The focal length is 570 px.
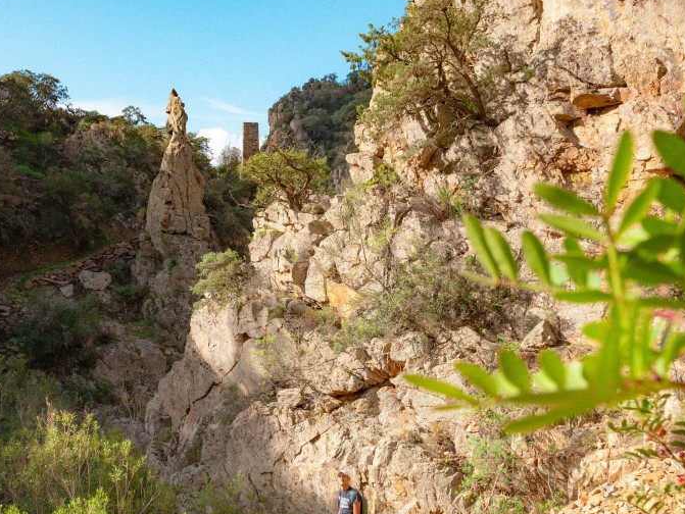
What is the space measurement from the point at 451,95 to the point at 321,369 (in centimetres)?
503

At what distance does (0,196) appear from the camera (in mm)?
18405

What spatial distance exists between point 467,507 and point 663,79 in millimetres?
6301

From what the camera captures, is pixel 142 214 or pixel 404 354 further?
pixel 142 214

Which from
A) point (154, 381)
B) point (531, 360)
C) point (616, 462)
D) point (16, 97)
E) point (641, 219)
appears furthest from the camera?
point (16, 97)

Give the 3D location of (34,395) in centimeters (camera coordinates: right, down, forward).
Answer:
(-735, 330, 1298)

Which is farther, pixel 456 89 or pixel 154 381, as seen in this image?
pixel 154 381

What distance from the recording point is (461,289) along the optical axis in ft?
25.7

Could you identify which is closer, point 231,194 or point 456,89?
point 456,89

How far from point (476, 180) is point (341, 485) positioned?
513 cm

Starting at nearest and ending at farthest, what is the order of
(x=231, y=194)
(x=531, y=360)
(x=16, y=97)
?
(x=531, y=360) → (x=231, y=194) → (x=16, y=97)

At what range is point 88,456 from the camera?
7.38 m

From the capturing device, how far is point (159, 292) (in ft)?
57.6

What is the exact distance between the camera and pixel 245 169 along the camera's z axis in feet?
41.9

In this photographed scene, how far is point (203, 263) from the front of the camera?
35.3 feet

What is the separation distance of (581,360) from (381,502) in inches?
267

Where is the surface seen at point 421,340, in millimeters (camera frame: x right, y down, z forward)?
(1073, 1150, 7781)

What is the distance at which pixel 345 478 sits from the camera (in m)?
5.74

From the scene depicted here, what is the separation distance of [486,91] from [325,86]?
1988 cm

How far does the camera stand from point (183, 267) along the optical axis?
1763 centimetres

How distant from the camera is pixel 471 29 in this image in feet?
31.9

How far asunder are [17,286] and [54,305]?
2.27 meters

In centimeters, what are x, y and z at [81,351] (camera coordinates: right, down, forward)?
(-773, 279, 1621)
